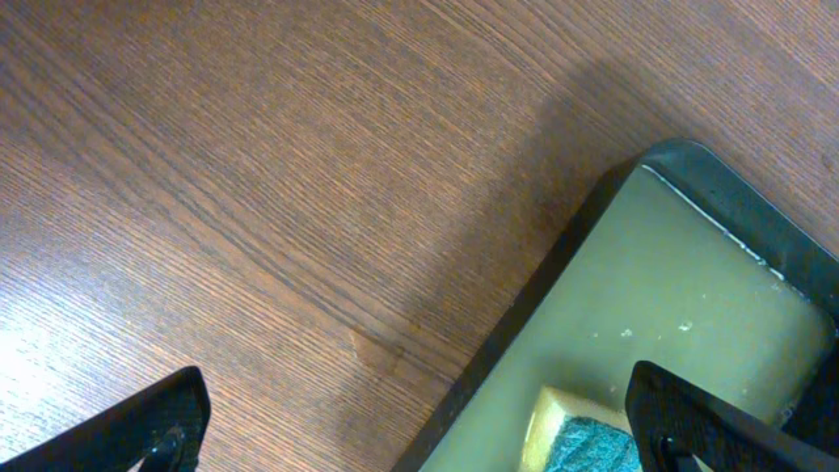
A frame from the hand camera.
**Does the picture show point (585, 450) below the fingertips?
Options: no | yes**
yes

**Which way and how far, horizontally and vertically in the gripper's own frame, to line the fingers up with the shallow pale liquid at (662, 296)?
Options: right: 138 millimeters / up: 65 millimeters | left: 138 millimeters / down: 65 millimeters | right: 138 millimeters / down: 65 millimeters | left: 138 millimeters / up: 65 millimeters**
right: 138 millimeters / down: 65 millimeters

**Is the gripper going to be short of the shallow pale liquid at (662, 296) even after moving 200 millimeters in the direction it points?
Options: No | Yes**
No

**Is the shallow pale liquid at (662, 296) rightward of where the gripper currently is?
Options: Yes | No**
Yes

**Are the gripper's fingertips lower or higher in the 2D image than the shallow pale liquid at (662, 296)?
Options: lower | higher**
lower

